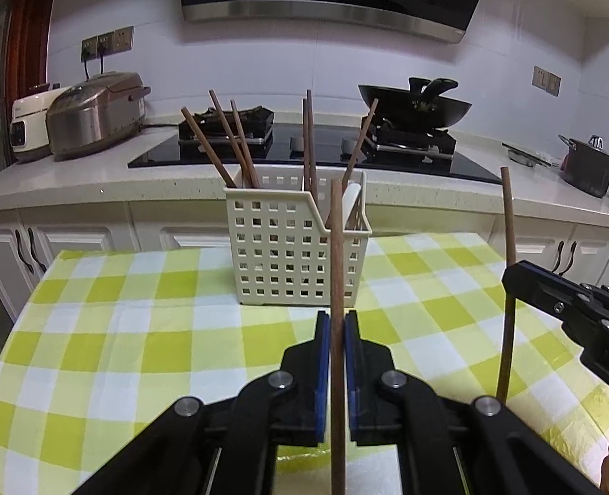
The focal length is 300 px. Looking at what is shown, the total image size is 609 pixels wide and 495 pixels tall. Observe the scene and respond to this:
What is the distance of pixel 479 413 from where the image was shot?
58 mm

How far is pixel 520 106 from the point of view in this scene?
0.913 meters

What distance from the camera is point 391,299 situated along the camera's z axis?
0.377 metres

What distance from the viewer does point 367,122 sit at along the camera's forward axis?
0.332 metres

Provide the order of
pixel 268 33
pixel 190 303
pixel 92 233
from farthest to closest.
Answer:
pixel 268 33 → pixel 92 233 → pixel 190 303

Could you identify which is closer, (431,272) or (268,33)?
(431,272)

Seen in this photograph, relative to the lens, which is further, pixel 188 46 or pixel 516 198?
pixel 188 46

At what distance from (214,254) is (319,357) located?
0.385 metres

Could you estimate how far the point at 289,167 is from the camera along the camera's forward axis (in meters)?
0.348

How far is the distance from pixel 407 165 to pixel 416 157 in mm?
106

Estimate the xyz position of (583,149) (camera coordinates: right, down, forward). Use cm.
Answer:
(87.3, -32.0, 61.6)

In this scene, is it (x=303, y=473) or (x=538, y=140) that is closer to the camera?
(x=303, y=473)

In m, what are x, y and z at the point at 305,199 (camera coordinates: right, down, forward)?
(0.001, -0.045, 0.283)

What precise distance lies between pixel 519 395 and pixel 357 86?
0.988m

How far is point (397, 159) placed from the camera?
23.71 inches

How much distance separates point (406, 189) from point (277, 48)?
0.718 m

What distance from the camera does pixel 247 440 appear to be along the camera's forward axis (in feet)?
0.193

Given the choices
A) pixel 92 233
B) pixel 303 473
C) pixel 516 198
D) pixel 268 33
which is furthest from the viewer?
pixel 268 33

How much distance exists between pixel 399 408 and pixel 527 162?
110.9 centimetres

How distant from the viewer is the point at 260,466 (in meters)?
0.052

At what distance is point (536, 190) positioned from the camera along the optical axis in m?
0.558

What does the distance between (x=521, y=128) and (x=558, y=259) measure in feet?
2.281

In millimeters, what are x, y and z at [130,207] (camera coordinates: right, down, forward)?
(-337, -75, 514)
